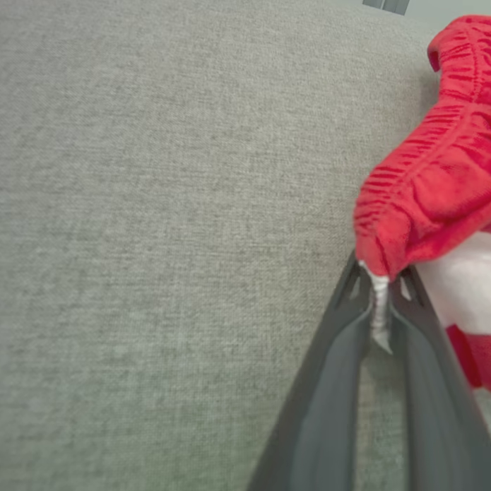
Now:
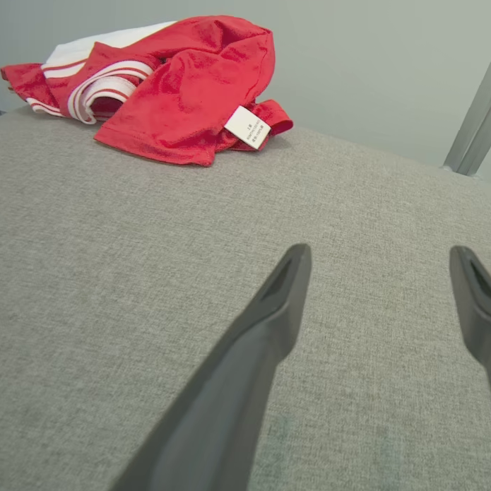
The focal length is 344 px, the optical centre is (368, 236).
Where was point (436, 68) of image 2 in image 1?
out of view
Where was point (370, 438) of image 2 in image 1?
[167, 433]
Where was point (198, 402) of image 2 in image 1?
on the gripper
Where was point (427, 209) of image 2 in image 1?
[307, 39]
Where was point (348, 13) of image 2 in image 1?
out of view
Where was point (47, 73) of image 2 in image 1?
out of view
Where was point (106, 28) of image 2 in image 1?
out of view
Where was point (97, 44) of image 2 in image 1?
out of view
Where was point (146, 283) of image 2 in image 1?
out of view
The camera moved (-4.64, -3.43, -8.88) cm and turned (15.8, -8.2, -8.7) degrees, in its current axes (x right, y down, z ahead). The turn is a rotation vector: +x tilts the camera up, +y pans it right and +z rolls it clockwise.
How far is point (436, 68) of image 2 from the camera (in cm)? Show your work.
Same point in image 1: out of view, so can't triangulate
Depth by eye ≈ 61.0 cm
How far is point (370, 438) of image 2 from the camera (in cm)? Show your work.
Same point in image 1: (167, 433)
Lens distortion: too large to triangulate
Depth by eye ≈ 16.1 cm
